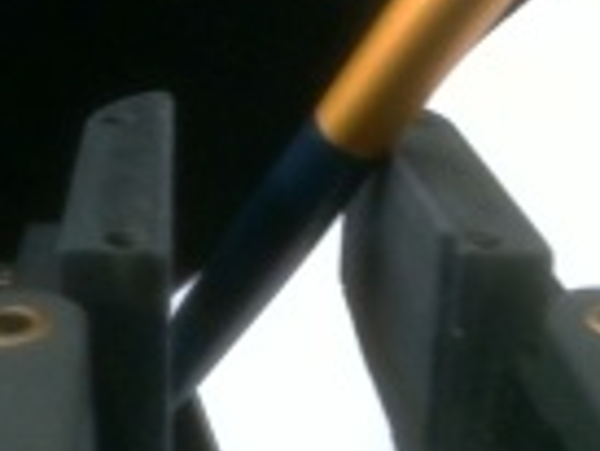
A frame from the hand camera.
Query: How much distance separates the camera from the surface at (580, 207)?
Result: In this image, the depth of the surface at (580, 207) is roughly 37.5 cm.
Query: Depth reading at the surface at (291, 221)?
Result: Looking through the camera, the surface at (291, 221) is about 9.5 cm away.
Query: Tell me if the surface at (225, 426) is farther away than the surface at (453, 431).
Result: yes
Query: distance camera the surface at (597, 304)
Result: The scene depth at the surface at (597, 304) is 8.0 cm.
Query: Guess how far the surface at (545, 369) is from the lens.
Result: Looking through the camera, the surface at (545, 369) is about 7.6 cm away.
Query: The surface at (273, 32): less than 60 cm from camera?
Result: no
